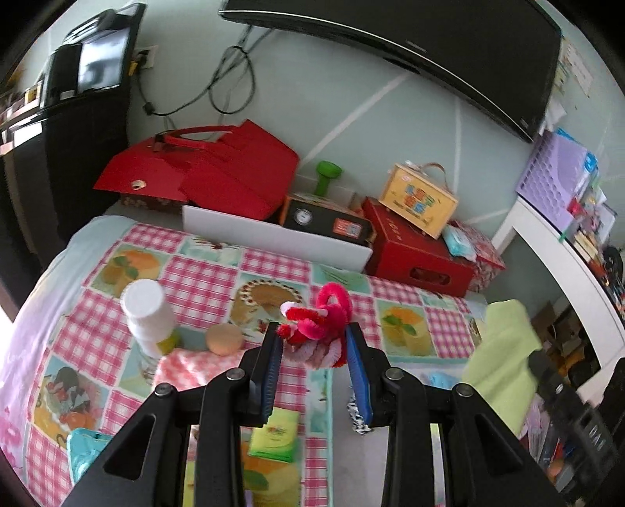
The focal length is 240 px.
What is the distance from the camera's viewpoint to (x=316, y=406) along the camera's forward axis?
267 mm

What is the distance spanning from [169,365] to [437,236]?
66.5cm

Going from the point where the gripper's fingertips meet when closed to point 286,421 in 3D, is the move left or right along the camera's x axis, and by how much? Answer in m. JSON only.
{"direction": "left", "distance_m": 0.027}

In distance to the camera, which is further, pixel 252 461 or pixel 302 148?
pixel 302 148

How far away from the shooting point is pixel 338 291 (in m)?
0.134

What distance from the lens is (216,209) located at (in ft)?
1.474

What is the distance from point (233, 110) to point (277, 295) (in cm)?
56.1

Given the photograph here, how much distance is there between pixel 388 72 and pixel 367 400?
742 mm

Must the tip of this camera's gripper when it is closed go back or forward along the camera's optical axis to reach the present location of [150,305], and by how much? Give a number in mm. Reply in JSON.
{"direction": "forward", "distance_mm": 65}

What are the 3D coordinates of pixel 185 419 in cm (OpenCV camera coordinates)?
(-4.3, 5.2, 6.2)

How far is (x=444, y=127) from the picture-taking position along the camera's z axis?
56.1cm

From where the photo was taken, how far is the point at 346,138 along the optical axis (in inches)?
24.54

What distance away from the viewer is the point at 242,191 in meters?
0.425

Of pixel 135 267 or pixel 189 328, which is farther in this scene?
pixel 135 267

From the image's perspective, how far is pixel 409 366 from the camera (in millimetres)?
334

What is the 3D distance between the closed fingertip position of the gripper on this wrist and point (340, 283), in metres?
0.313

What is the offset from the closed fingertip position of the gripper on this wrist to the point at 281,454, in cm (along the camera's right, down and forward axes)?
(-3.1, 15.9, 6.1)

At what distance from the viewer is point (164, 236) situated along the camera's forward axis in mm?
391

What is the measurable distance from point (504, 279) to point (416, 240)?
0.788m

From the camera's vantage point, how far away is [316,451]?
0.724 feet

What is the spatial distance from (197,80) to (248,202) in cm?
47.8

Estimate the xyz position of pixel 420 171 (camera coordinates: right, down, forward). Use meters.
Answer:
(0.316, -0.283, 0.606)

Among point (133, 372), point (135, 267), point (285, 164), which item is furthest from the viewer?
point (285, 164)

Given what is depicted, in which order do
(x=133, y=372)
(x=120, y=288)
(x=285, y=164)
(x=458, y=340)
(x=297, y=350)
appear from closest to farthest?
1. (x=297, y=350)
2. (x=133, y=372)
3. (x=120, y=288)
4. (x=458, y=340)
5. (x=285, y=164)

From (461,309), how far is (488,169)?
53.4cm

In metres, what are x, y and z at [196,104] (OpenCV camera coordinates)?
(-0.344, -0.490, 0.531)

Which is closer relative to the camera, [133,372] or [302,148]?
[133,372]
